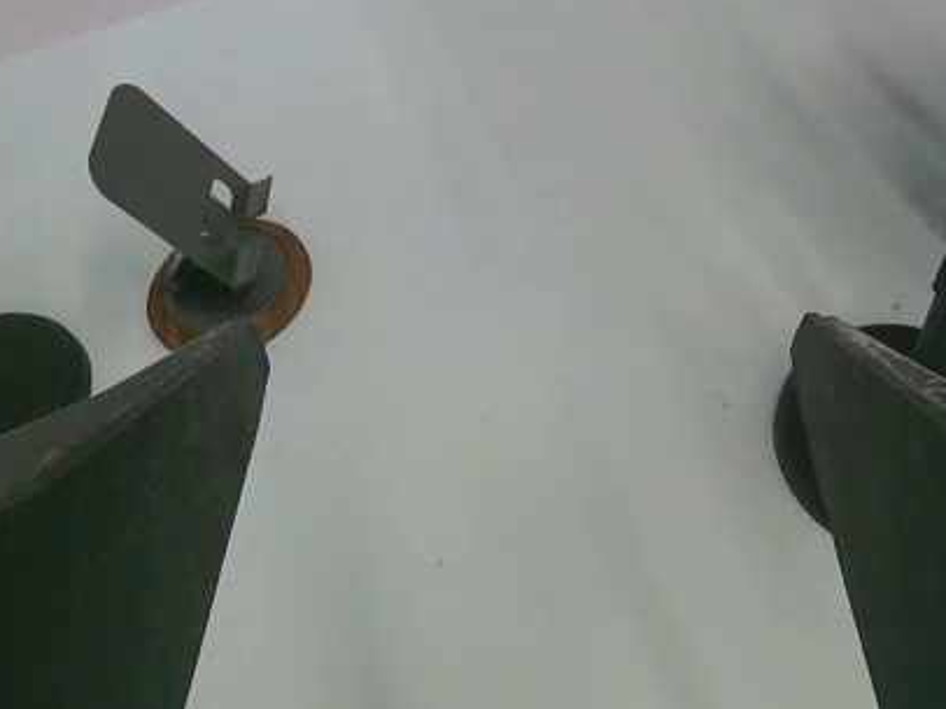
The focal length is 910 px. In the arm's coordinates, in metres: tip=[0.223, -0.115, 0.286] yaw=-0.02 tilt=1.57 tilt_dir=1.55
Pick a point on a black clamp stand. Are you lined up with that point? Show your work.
Black clamp stand: at (238, 269)
Where the gripper would land if lowered straight down: (626, 704)
Offset right in the image ≈ -0.182 m
Offset up in the image ≈ 0.194 m
Image right, in the arm's axes = (cos(yaw), sin(yaw)) = (cos(-0.02), sin(-0.02)) = (1.000, -0.020)
Image up, in the arm's axes = (-sin(yaw), cos(yaw)) = (0.020, 1.000)
Move = offset right × image right + offset up × image up = -0.182 × (1.000, -0.020) + 0.194 × (0.020, 1.000) = (-0.178, 0.198) m
Target = tip + move = (0.223, -0.115) + (-0.178, 0.198) = (0.045, 0.083) m
Length of the move = √((-0.178)² + 0.198²) = 0.266 m
Lined up (within 0.02 m)? 0.266 ≥ 0.02, so no
